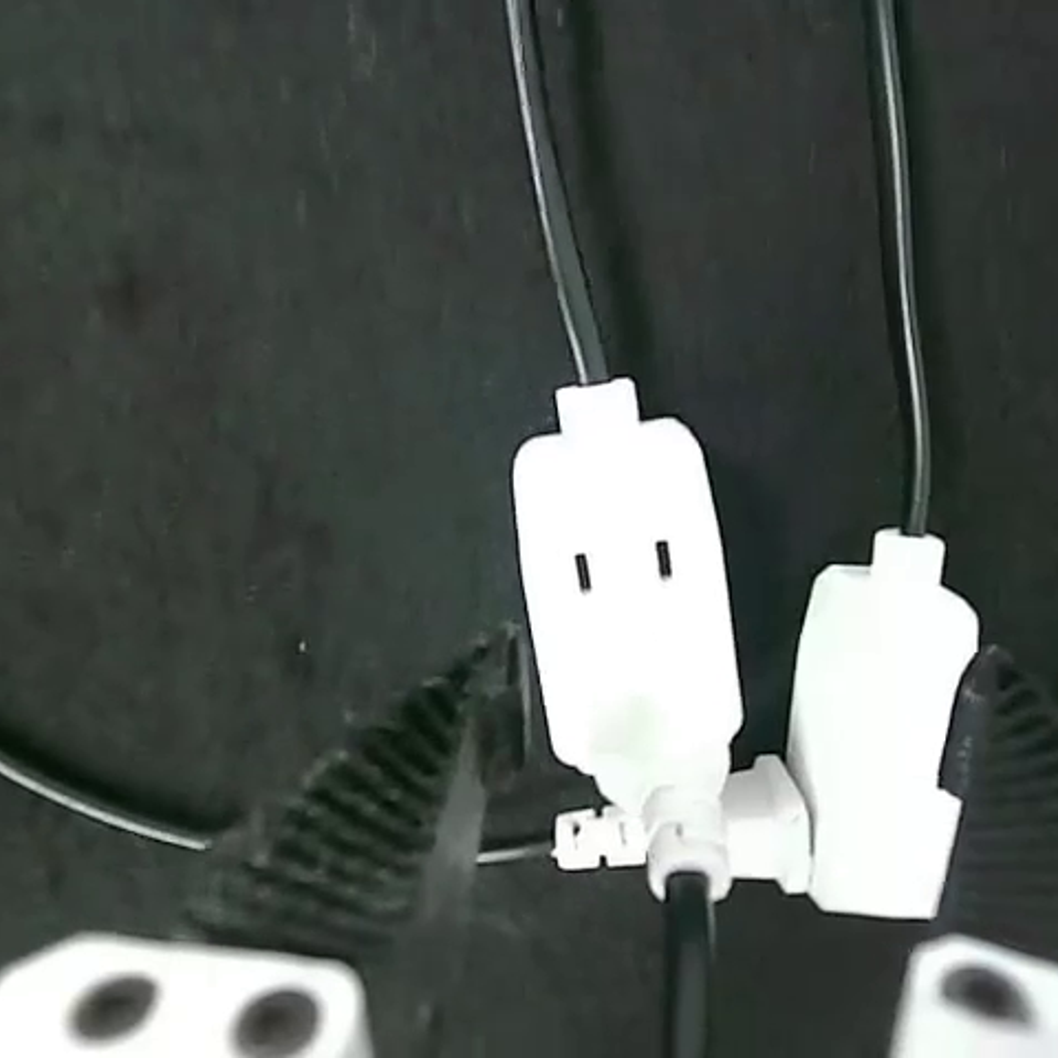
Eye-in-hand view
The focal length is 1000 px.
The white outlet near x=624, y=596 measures 2.8 cm across.
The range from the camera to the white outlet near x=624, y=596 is 13.9 cm.
